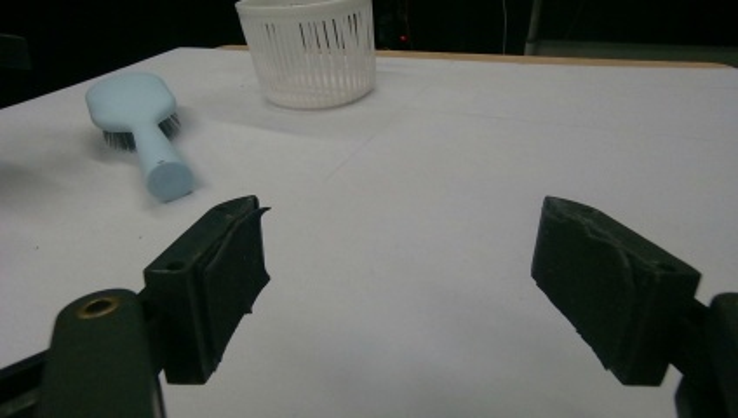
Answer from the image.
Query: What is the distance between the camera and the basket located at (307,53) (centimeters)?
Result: approximately 33.6 centimeters
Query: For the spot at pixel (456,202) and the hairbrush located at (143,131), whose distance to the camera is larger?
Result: the hairbrush located at (143,131)
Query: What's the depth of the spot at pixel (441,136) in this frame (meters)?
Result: approximately 0.303 meters
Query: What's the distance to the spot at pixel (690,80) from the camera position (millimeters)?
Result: approximately 343 millimeters
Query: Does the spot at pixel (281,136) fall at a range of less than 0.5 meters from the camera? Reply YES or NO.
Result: YES
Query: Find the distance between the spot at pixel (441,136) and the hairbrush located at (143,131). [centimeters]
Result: approximately 23.5 centimeters
